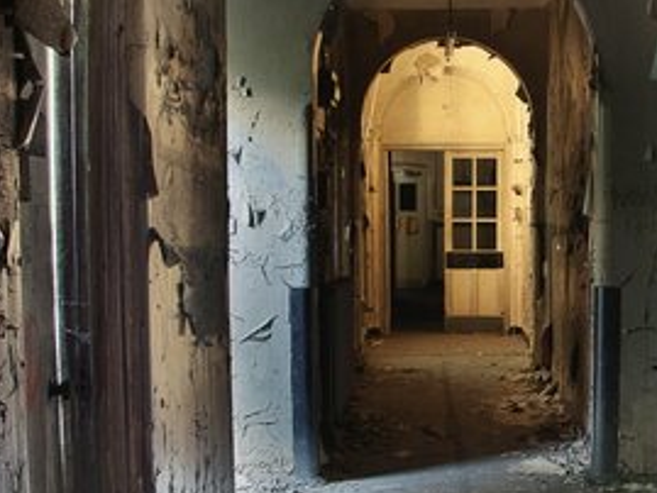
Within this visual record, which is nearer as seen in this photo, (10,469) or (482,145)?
(10,469)

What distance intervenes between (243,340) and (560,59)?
137 inches

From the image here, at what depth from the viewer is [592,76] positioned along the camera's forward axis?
5.15 metres

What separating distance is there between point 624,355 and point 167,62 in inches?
126

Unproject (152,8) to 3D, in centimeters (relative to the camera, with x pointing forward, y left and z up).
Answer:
(268, 45, 62)

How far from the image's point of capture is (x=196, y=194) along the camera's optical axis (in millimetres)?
3069

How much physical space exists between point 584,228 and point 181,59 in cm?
371

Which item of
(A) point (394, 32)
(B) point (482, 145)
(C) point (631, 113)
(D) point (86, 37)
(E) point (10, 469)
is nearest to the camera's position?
(E) point (10, 469)

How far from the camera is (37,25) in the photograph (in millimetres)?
1795

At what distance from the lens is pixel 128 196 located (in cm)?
256

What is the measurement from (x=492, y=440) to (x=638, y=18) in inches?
111

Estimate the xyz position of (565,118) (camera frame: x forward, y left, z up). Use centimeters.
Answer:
(702, -172, 94)

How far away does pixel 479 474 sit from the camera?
5409 millimetres

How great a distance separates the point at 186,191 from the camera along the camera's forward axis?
116 inches

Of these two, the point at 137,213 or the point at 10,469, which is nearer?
the point at 10,469

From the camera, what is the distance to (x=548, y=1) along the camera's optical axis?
8.24m

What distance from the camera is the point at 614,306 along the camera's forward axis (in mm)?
5037

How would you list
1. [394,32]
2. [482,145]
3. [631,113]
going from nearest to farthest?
[631,113], [394,32], [482,145]

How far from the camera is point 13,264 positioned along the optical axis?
182cm

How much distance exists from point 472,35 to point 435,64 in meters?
3.12

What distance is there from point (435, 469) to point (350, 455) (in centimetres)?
61

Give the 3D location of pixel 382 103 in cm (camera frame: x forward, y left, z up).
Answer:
(1194, -66, 172)

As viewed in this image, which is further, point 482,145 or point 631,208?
point 482,145
